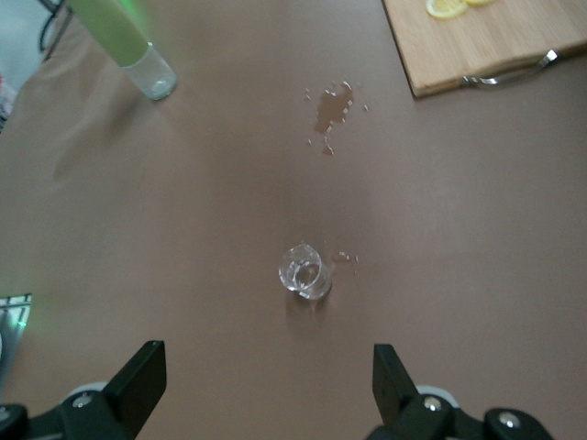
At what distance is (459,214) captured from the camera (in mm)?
408

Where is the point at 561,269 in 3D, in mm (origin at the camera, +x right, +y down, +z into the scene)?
(266, 48, 351)

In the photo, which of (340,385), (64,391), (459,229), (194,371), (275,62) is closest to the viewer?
(340,385)

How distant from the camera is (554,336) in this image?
330 mm

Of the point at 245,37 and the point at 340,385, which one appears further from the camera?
the point at 245,37

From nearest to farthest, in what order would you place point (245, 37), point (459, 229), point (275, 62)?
point (459, 229)
point (275, 62)
point (245, 37)

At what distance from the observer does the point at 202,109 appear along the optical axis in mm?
635

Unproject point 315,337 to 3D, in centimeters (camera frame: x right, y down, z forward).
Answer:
(2.2, 13.1, 39.9)

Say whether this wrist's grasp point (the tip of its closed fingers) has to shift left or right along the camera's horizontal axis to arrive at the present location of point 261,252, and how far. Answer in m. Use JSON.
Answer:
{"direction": "left", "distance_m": 0.034}

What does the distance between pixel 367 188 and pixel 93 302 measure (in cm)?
43.1

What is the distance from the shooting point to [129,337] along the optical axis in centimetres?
47.7

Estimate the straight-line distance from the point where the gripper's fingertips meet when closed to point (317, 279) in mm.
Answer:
258

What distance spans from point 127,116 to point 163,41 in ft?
0.69

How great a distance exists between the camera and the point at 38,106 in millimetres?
826

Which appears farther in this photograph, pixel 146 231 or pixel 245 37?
pixel 245 37

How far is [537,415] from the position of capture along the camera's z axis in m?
0.31

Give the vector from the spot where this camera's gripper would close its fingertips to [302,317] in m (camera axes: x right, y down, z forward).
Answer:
(0.018, 0.052, 0.250)

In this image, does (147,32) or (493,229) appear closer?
(493,229)

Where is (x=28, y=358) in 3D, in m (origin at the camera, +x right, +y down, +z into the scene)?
(-0.392, 0.201, 0.516)

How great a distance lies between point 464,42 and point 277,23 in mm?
353

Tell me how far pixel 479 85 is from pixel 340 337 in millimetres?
377

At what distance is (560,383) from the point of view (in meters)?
0.31

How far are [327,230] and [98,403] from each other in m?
0.36

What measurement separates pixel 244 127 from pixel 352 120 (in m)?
0.18

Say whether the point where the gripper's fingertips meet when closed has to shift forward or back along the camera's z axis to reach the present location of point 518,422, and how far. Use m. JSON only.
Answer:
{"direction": "back", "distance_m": 0.071}

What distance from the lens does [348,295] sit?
0.41 m

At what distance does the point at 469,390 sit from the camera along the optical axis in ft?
1.09
